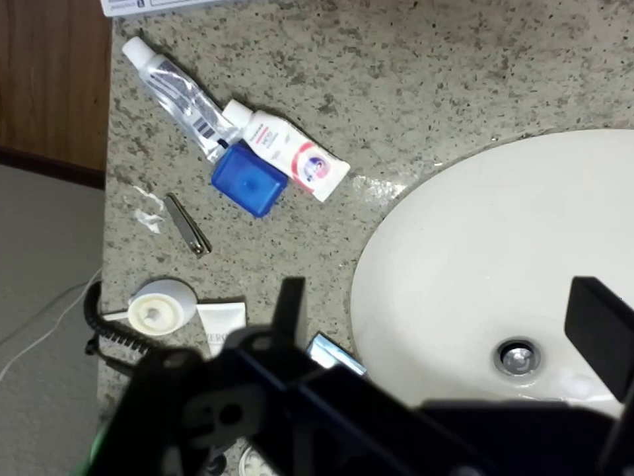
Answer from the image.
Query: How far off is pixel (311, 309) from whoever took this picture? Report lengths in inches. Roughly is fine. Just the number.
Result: 17
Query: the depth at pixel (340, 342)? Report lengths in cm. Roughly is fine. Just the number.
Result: 43
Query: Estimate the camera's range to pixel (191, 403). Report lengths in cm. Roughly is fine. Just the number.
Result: 10
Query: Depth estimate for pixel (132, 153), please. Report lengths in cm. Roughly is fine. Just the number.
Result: 40
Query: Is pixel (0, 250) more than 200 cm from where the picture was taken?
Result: No.
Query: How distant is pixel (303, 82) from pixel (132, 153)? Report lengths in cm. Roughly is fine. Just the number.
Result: 15
